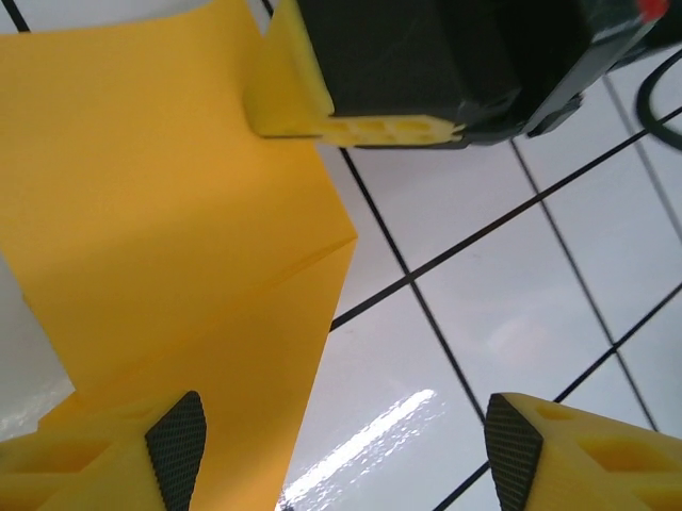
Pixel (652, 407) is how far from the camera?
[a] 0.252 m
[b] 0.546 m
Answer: [a]
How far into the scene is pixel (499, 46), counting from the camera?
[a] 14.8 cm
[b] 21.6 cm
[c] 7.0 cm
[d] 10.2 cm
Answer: [d]
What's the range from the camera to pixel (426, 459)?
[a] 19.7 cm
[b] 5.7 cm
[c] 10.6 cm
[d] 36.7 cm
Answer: [a]
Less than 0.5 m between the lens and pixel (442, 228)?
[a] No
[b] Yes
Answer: [b]
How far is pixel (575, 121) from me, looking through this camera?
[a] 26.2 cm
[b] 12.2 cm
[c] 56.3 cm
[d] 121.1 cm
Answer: [a]
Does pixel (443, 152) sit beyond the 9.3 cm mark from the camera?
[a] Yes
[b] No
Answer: [a]
